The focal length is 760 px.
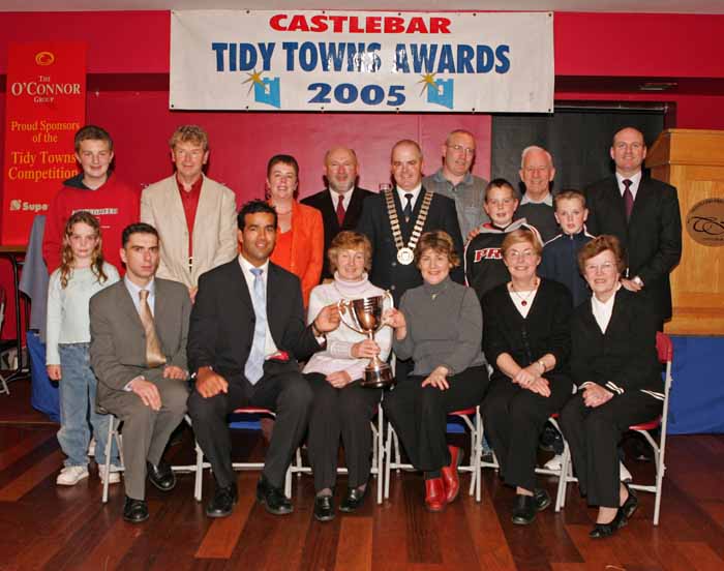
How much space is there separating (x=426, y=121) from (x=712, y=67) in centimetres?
235

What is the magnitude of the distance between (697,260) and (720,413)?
3.40ft

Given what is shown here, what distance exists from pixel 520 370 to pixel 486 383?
22 centimetres

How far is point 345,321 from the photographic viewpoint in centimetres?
389

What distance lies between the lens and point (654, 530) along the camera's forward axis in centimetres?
342

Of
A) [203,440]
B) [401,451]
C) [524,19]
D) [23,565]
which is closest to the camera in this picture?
[23,565]

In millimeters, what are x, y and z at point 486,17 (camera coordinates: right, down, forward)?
(994, -2140, 6043)

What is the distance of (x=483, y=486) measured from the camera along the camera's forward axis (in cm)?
402

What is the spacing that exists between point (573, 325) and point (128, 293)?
89.5 inches

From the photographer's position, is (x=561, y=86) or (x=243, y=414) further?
(x=561, y=86)

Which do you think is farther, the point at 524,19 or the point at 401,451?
the point at 524,19

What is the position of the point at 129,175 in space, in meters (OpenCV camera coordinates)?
(-2.09, -0.99, 6.83)

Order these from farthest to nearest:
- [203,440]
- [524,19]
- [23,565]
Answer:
1. [524,19]
2. [203,440]
3. [23,565]

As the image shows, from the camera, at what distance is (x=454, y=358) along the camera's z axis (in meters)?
3.89

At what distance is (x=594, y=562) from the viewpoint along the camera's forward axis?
9.98 feet

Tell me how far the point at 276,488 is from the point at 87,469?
1295 millimetres

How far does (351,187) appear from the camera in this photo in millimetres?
4906

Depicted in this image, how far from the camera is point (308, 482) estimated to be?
4082 millimetres

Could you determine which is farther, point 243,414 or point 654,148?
point 654,148

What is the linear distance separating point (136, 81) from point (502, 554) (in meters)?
5.05

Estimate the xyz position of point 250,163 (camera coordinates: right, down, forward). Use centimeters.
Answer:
(-100, -109, 680)

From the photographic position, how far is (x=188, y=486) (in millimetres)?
4027

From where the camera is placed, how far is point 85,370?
409cm
